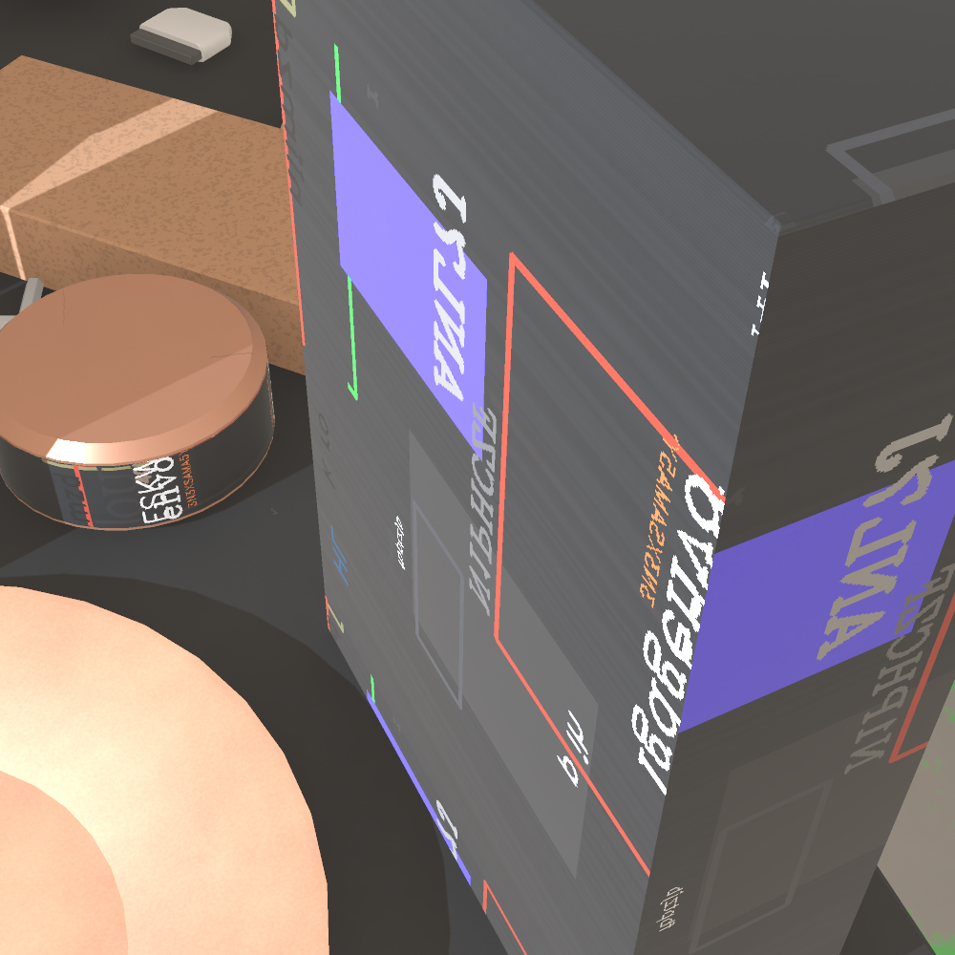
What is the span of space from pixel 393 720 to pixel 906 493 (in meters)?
0.20

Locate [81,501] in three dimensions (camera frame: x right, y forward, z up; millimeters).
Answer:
(-112, 405, -7)

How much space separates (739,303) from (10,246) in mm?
393

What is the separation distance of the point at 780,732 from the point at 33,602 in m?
0.23

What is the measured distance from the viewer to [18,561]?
0.41 m

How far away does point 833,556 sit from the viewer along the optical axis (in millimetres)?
189

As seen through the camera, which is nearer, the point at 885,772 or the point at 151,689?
the point at 885,772

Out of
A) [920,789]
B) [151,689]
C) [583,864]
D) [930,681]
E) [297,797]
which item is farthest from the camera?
[920,789]

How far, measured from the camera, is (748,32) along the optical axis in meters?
0.17

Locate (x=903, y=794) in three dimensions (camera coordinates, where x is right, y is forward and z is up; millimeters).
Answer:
(77, 258, -57)

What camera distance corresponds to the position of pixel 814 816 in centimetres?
24.5

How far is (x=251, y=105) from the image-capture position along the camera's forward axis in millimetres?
586

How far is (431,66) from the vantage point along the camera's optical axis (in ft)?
0.68

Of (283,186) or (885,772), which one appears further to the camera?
(283,186)

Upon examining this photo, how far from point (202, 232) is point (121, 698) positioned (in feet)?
0.58

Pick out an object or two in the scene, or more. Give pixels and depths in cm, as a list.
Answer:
- plug [183, 34]: 60.9 cm

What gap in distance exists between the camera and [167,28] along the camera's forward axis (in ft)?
2.01

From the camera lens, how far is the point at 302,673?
1.257 ft
